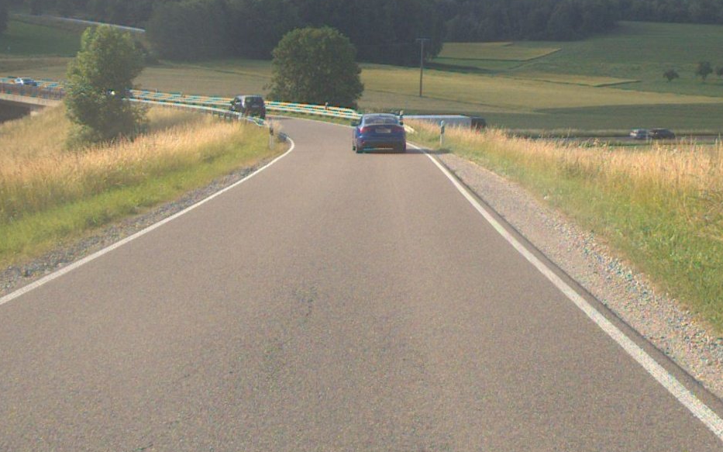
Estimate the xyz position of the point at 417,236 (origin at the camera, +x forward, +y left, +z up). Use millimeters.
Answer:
(16646, -738, -122)

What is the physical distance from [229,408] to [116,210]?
13.6 meters

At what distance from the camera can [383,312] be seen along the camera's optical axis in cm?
1026

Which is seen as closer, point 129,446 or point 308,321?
point 129,446

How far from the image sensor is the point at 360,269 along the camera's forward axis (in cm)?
1309

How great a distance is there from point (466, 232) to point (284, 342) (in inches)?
341

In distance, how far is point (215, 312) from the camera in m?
10.1

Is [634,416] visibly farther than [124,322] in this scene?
No

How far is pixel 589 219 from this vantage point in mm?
19198

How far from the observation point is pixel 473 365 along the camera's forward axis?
808cm

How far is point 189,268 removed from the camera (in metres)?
13.1

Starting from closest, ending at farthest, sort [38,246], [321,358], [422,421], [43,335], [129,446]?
[129,446] < [422,421] < [321,358] < [43,335] < [38,246]

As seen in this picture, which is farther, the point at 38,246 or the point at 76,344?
the point at 38,246

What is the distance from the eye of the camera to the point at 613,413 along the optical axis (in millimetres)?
6709

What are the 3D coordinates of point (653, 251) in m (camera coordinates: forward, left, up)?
(14.71, -3.45, -0.29)

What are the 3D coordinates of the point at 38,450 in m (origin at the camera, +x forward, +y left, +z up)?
(5.96, 1.50, -0.99)

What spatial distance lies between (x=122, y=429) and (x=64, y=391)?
101 centimetres

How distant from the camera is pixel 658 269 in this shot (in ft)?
43.7

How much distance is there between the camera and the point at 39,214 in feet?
57.5

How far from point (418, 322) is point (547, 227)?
9.40m

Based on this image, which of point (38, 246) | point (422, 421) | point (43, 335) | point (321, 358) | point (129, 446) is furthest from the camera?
point (38, 246)

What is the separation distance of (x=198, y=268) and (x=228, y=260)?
83 centimetres

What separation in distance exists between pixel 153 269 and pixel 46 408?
20.6 feet
